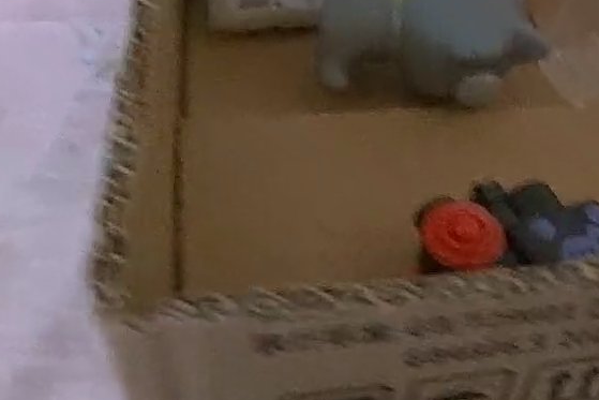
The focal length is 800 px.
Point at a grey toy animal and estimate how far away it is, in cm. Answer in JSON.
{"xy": [455, 36], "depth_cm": 23.0}
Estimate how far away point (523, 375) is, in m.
0.150
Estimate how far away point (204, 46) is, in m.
0.279
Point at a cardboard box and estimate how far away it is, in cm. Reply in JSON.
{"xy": [276, 331], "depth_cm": 12.6}
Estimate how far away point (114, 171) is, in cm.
14.4
